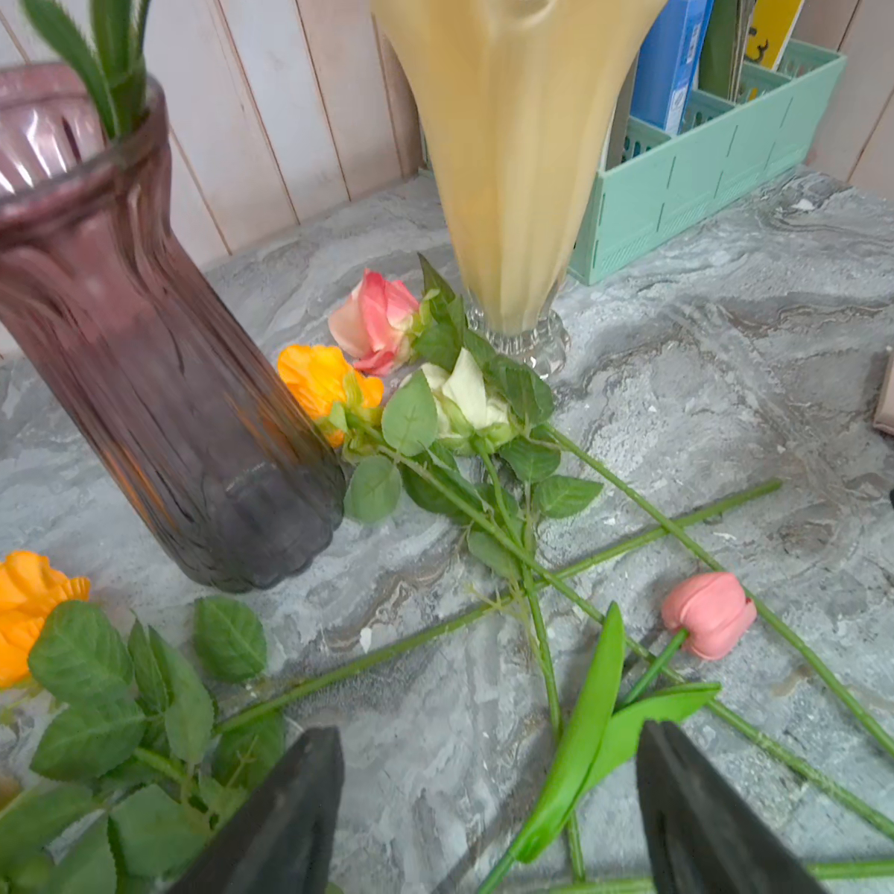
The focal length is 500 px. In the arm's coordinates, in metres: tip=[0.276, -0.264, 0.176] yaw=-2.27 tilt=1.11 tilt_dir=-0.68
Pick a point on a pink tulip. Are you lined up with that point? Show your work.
Pink tulip: pixel (369, 324)
Where the gripper would land, going straight down: (503, 808)
Gap right in the image: about -0.084 m
Gap up in the image: about 0.252 m
Image right, in the arm's axes = (cos(yaw), sin(yaw)) = (cos(-2.27), sin(-2.27)) = (-0.644, -0.765)
Image up, in the arm's axes = (-sin(yaw), cos(yaw)) = (0.765, -0.644)
Move = gap right * image right + gap up * image up = -0.084 * (-0.644, -0.765) + 0.252 * (0.765, -0.644) = (0.247, -0.098) m
New position = tip + move = (0.276, -0.264) + (0.247, -0.098) = (0.523, -0.362) m
Length of the move = sqrt(0.247^2 + (-0.098)^2) = 0.266 m
Lined up (within 0.02 m)? 0.266 >= 0.02, so no
